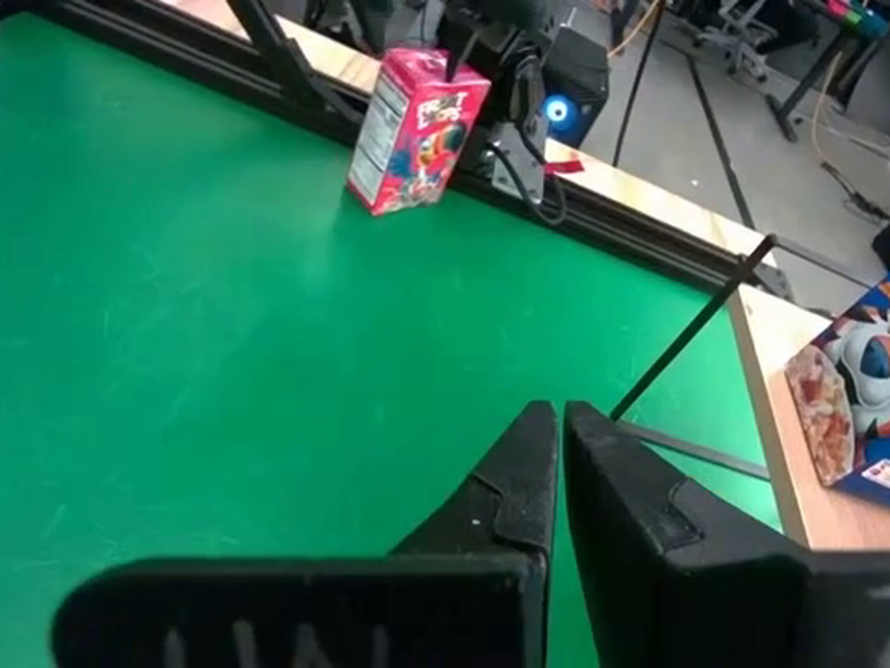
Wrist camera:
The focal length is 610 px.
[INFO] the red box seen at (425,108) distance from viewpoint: 43.0cm
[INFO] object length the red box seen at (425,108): 12.6cm
